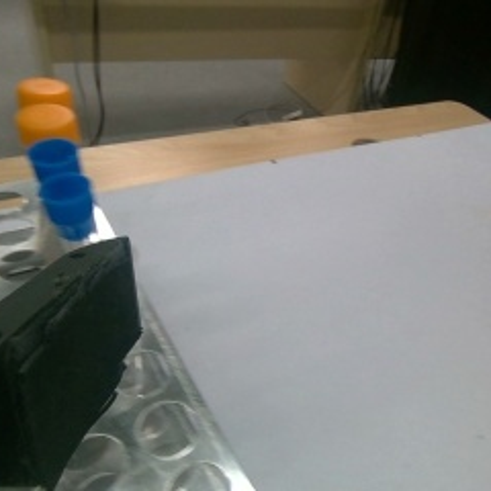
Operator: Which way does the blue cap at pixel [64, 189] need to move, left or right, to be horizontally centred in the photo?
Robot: right
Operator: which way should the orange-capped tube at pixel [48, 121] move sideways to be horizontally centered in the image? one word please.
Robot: right
